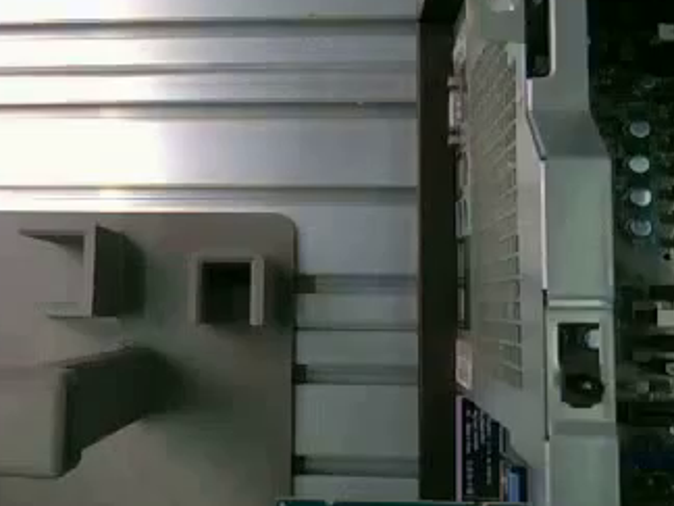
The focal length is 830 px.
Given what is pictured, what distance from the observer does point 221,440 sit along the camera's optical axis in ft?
1.184

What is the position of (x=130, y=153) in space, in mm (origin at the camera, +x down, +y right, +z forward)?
(-45, -94, 366)

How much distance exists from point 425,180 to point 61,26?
0.181 metres

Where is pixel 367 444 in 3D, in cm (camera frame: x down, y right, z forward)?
(8.4, 1.3, 36.8)

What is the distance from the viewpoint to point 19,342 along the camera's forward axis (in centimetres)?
36.1

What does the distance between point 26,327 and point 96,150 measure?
0.281ft

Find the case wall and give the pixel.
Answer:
[500, 119]

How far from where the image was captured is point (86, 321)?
363mm

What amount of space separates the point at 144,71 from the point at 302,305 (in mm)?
129

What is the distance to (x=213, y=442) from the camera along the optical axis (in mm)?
361

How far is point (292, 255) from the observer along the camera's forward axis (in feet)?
1.195

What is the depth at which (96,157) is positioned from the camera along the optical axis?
0.365 meters

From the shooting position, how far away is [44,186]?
0.363 m

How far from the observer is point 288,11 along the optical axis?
1.222 feet

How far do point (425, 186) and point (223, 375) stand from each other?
12.1cm
